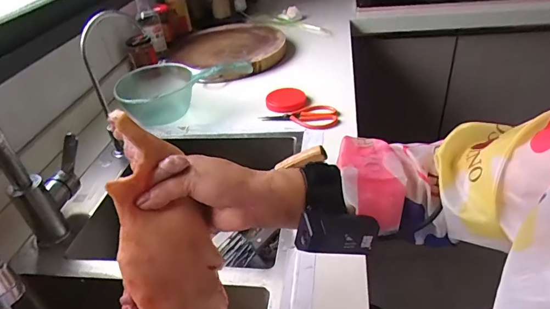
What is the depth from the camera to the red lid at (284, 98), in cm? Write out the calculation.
Opposite edges: (265, 102), (307, 97)
Real size across the view ≈ 9.2 cm
Size in pixels = √((307 - 265)² + (102 - 97)²) = 42 px
Focal length ≈ 380 px
Distance from the camera = focal length × real size / size in pixels = 380 × 9.2 / 42 = 83.2 cm
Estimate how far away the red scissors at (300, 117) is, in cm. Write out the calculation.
Opposite edges: (258, 117), (338, 117)
Real size across the view ≈ 16.4 cm
Size in pixels = 338 - 258 = 80 px
Distance from the camera = focal length × real size / size in pixels = 380 × 16.4 / 80 = 77.9 cm
